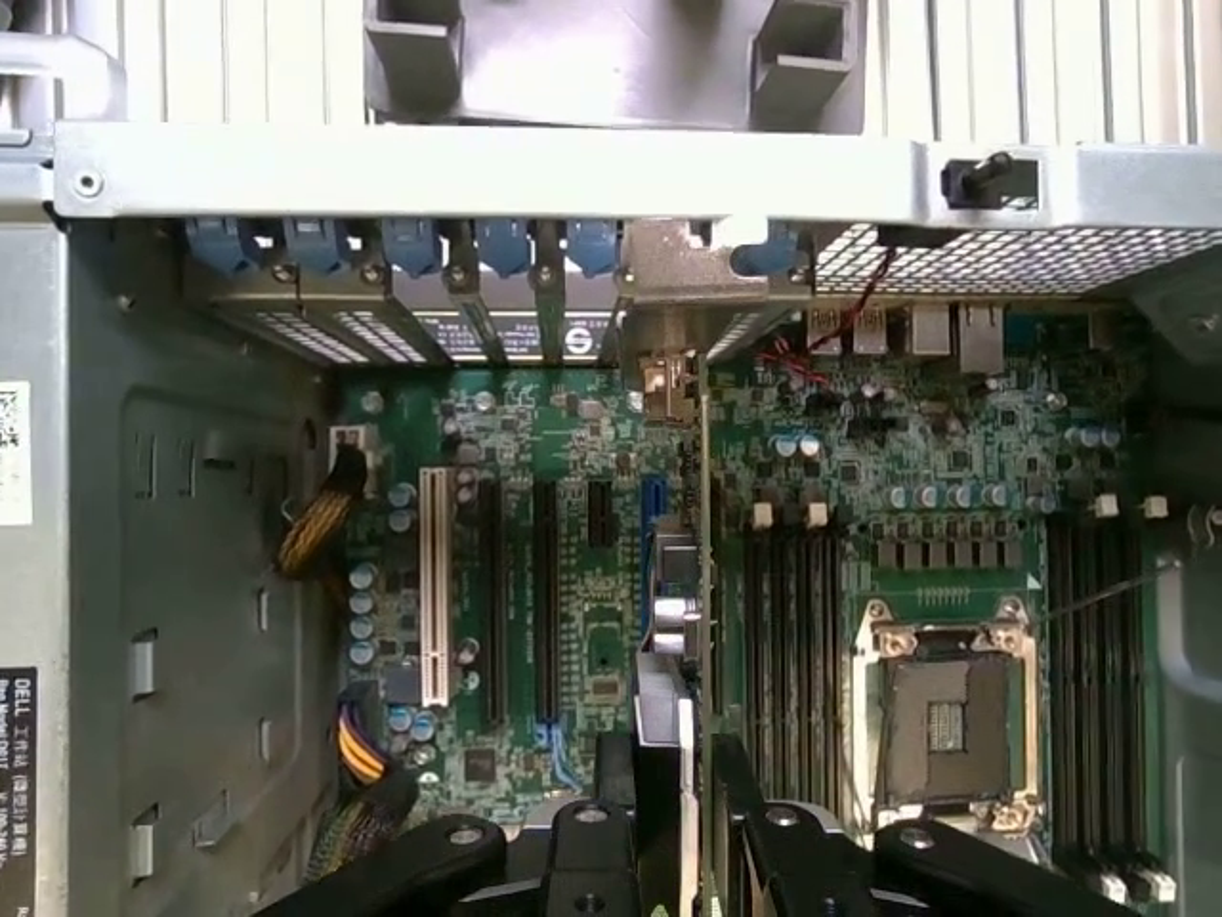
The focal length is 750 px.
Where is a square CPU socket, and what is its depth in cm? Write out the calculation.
Location: (944, 744)
Endpoints: (948, 660), (948, 805)
Size in pixels = 805 - 660 = 145 px
True size: about 5.7 cm
Distance = focal length * true size / size in pixels = 750 * 5.7 / 145 = 29.5 cm
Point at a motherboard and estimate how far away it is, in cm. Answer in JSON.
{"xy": [923, 520], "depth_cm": 29.7}
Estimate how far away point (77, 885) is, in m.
0.136
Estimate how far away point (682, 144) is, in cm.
13.8
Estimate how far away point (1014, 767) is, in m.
0.297
